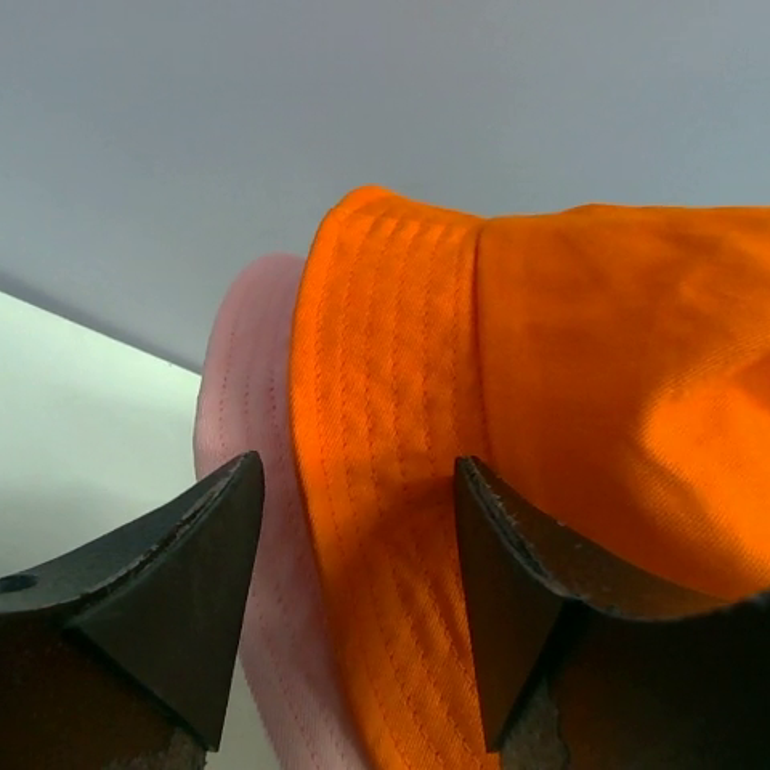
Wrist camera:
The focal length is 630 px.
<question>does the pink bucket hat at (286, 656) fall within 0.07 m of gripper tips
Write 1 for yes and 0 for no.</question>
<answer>1</answer>
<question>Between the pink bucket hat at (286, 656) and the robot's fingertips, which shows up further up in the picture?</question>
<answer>the robot's fingertips</answer>
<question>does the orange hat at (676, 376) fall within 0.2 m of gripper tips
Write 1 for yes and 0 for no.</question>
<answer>1</answer>
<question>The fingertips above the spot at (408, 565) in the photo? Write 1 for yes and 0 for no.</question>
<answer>1</answer>
